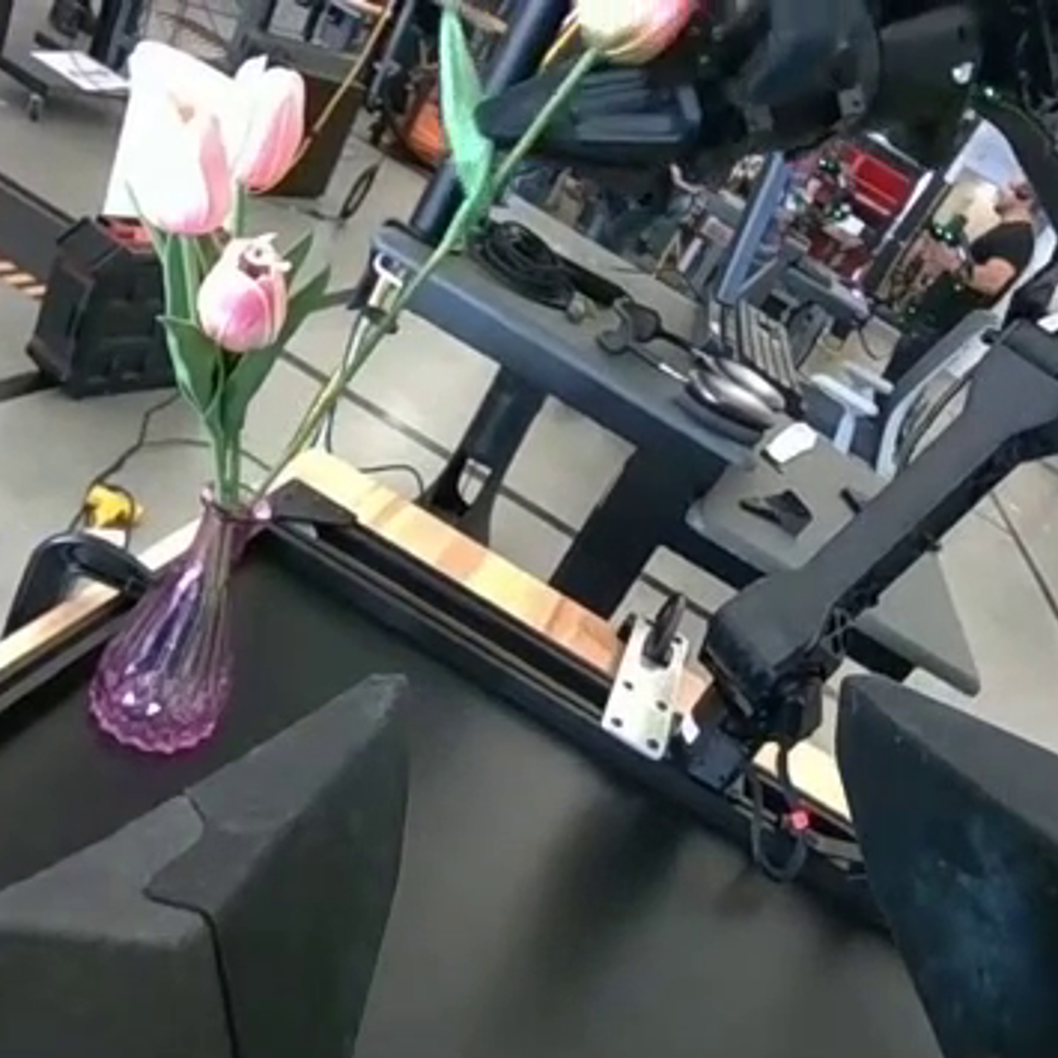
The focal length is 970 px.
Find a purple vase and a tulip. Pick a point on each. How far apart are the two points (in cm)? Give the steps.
Purple vase: pixel (165, 669), depth ≈ 48.7 cm
Tulip: pixel (245, 287), depth ≈ 34.2 cm
Offset in the image plane ≈ 17.6 cm
Depth offset = 48.7 - 34.2 = 14.5 cm
Total distance = sqrt(offset in the image plane^2 + depth offset^2) = sqrt(17.6^2 + 14.5^2) = 22.8 cm
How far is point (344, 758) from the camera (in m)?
0.081
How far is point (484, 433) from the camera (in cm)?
247.1
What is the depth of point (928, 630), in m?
1.055
